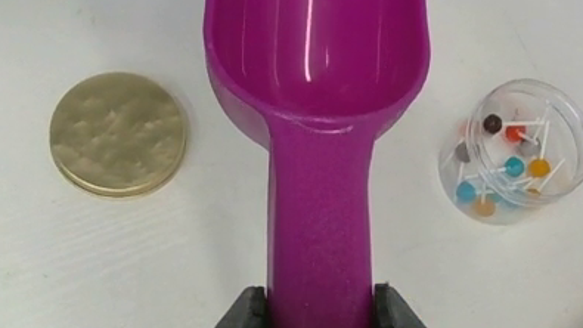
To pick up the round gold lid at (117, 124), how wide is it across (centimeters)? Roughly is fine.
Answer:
8
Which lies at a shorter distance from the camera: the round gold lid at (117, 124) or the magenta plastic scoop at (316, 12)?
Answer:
magenta plastic scoop
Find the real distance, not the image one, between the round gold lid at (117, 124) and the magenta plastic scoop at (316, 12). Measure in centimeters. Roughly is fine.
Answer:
28
